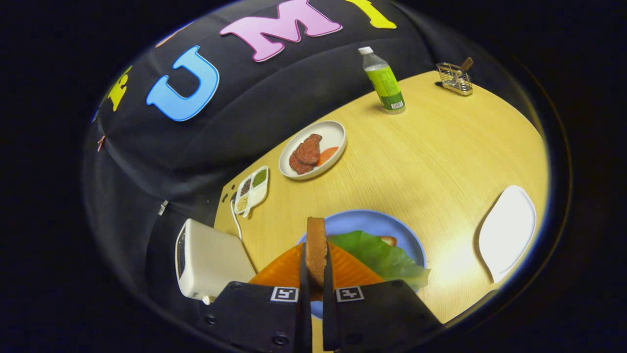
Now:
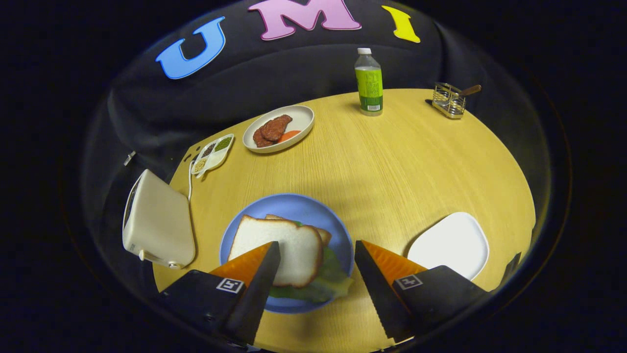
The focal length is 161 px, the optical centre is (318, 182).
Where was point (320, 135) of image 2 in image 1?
[357, 146]
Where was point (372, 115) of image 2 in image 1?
[397, 113]
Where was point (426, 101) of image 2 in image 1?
[436, 84]
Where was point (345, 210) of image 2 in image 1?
[409, 213]
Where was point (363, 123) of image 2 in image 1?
[394, 123]
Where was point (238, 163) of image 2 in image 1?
[283, 194]
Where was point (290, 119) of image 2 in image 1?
[320, 138]
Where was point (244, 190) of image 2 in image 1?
[300, 219]
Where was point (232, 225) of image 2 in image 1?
hidden
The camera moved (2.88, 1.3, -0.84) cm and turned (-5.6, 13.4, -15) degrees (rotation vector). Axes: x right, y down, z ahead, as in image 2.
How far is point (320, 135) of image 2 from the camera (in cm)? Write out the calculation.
In image 1: (357, 146)
Lens distortion: too large to triangulate
Depth ≈ 36.0 cm
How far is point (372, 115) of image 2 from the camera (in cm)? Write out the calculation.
In image 1: (397, 113)
Lens distortion: too large to triangulate
Depth ≈ 36.0 cm
